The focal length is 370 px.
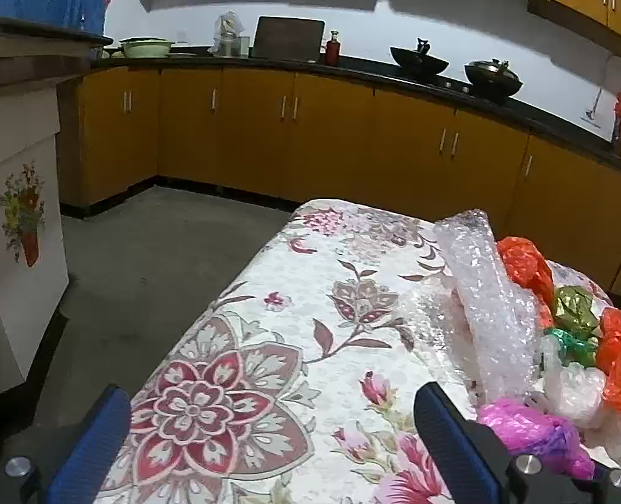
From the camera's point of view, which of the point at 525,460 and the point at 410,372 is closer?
the point at 525,460

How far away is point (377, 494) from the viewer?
179 millimetres

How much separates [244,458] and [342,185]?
1670 millimetres

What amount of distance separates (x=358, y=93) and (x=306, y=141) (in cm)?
34.1

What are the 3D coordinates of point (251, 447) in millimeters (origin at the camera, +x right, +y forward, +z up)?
(-34, 197, -116)

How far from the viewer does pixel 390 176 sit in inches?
67.46

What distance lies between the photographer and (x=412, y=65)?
5.459 feet

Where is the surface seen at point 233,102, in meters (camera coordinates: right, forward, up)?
(-0.369, 1.739, 0.759)

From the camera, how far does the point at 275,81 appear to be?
5.429ft

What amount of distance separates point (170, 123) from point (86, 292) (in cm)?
113.9

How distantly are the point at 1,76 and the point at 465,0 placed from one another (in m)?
2.28

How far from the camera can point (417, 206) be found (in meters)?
1.74

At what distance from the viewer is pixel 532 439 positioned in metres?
0.18

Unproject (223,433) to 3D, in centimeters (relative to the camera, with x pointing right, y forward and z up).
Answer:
(-5.1, 20.3, -11.0)

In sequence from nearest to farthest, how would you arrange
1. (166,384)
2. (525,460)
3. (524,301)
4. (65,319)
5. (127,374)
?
(525,460) → (166,384) → (524,301) → (127,374) → (65,319)

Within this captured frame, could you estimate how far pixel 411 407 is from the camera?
24.5cm

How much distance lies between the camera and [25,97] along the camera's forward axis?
1.649ft

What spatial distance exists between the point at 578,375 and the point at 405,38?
215.3cm

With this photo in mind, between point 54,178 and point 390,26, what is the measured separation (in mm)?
1957

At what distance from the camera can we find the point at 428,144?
160.7 centimetres

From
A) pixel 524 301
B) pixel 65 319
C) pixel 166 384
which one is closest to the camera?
pixel 166 384

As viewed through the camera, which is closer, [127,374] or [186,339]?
[186,339]

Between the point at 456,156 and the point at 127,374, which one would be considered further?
the point at 456,156
